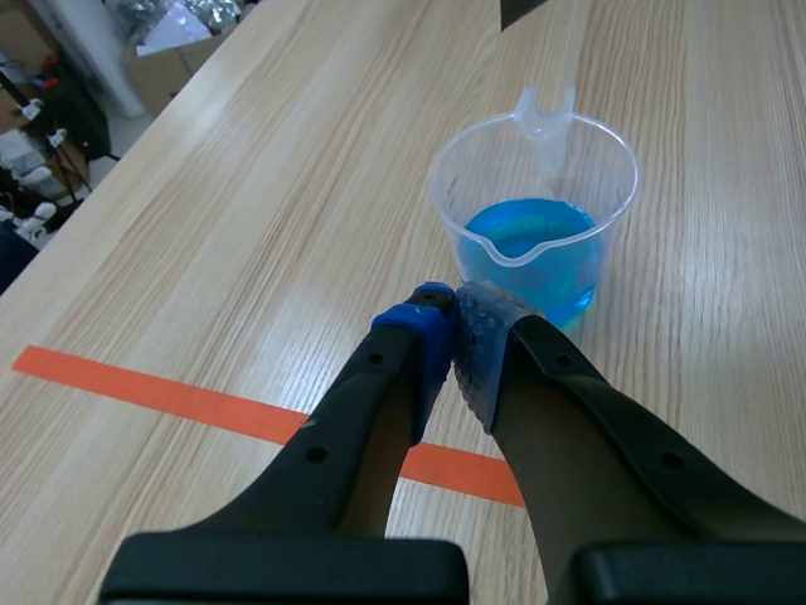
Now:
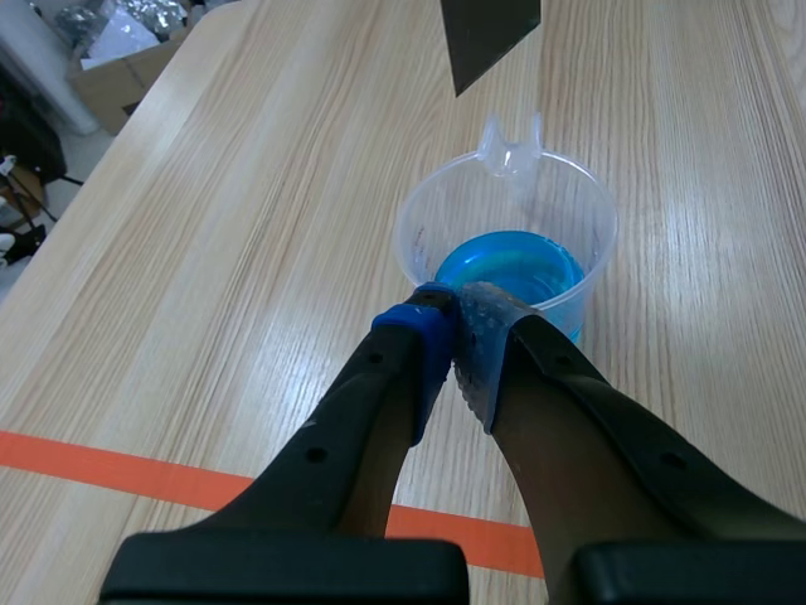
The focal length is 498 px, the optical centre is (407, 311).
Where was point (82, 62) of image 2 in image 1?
[137, 48]
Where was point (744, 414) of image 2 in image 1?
[749, 380]
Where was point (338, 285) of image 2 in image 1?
[368, 241]
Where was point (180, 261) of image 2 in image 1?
[221, 212]
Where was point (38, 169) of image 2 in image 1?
[85, 144]
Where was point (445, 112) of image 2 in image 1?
[485, 91]
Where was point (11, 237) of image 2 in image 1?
[53, 207]
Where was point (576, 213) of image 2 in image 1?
[601, 176]
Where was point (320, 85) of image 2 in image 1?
[366, 65]
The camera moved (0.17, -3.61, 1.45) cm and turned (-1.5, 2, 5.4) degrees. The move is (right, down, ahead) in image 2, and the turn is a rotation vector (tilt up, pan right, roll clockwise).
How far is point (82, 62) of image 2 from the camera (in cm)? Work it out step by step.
Same point in image 1: (137, 48)
Lens distortion: small
Without the rotation = (137, 48) rotated by (1.5, -2, -5.4) degrees = (85, 54)
Disparity in y = 54 - 62 = -8 px, too small to triangulate
Depth by eye: about 176.1 cm
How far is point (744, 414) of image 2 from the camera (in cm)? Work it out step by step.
Same point in image 1: (749, 380)
Lens distortion: small
Without the rotation = (749, 380) rotated by (1.5, -2, -5.4) degrees = (727, 335)
Disparity in y = 335 - 414 = -79 px
Pixels from centre = 335 - 311 = 24 px
Depth = (focal length * move down - pixels from centre * move ahead) / disparity = (498 * (-3.61) - 24 * 1.45) / (-79) = (-1797.78 - 34.8) / (-79) = -1832.58 / (-79) = 23.2 cm
